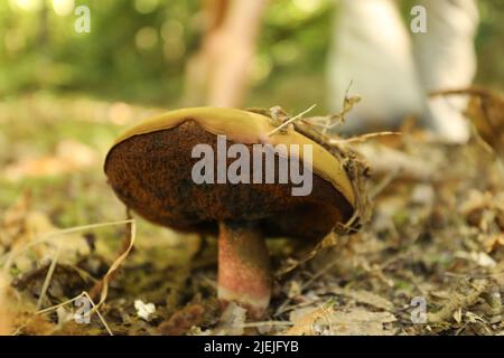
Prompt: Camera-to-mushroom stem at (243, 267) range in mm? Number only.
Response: 371

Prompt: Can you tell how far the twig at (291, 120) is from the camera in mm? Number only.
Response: 326

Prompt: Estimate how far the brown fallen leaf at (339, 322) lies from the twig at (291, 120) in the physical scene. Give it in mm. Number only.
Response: 87

